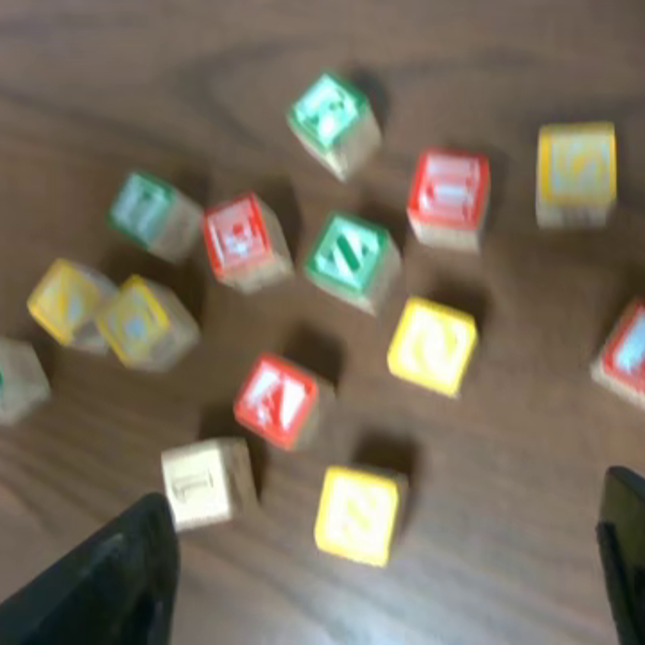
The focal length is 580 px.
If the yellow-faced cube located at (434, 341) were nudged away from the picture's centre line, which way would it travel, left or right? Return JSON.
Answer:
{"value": "right"}
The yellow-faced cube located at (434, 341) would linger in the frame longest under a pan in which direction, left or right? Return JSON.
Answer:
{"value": "right"}
